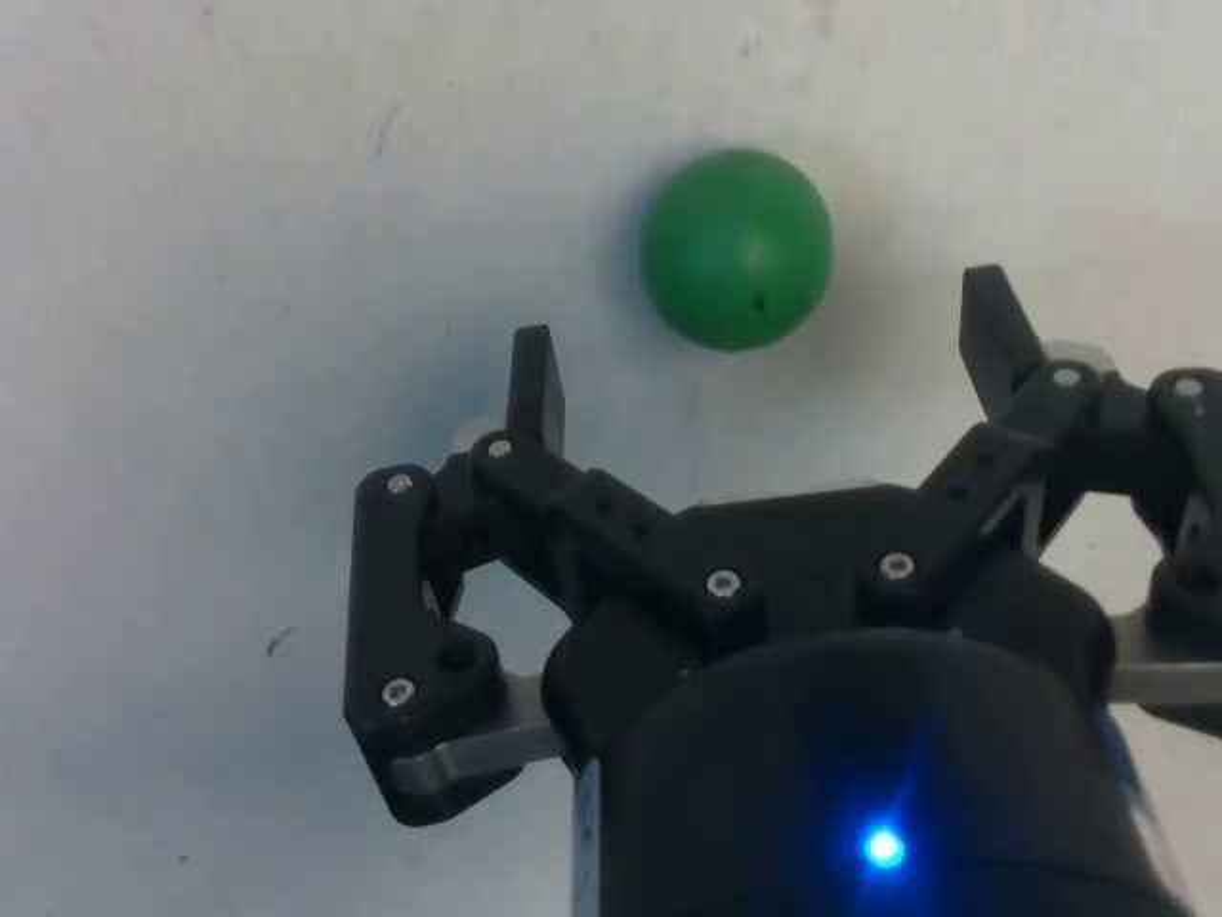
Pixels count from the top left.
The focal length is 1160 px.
**Question:** how wide the small green ball is? In cm, please.
**Answer:** 4.1 centimetres

